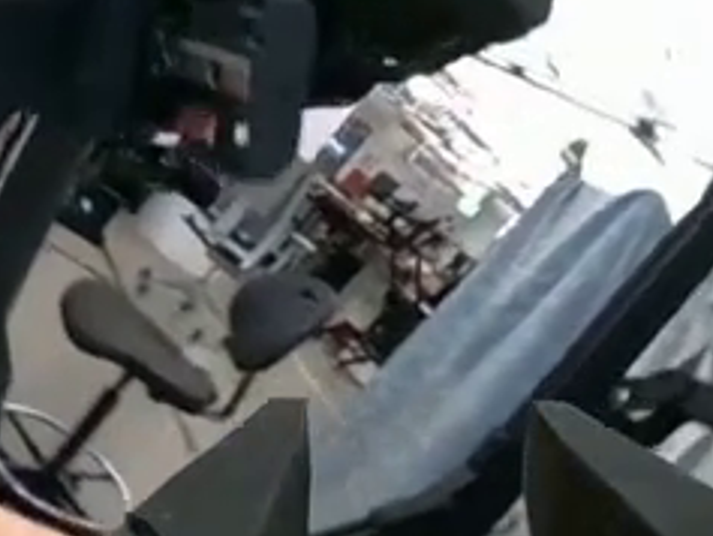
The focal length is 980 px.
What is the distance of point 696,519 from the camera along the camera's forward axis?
0.251 feet

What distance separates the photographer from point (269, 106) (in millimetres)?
321

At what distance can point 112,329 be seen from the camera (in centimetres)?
236.7

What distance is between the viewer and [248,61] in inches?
12.40

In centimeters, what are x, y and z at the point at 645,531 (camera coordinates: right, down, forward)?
(2.2, 2.0, 7.5)

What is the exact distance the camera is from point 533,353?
10.424ft

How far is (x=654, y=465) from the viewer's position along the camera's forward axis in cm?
8.8

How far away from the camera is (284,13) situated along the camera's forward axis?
319 mm

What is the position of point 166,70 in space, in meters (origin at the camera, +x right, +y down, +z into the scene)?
(-0.062, -0.065, 0.321)

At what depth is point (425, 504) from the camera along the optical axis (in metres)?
0.671

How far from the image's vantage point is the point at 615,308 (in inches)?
26.51
